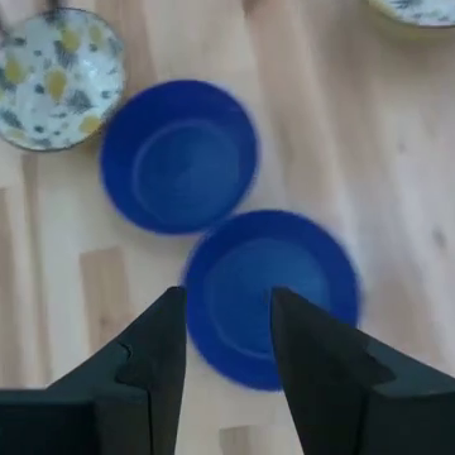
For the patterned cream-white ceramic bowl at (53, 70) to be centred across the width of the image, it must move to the right.
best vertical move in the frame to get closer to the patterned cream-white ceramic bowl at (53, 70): up
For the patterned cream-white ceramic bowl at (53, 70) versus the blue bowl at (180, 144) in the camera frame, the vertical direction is up.
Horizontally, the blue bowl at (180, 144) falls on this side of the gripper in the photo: left
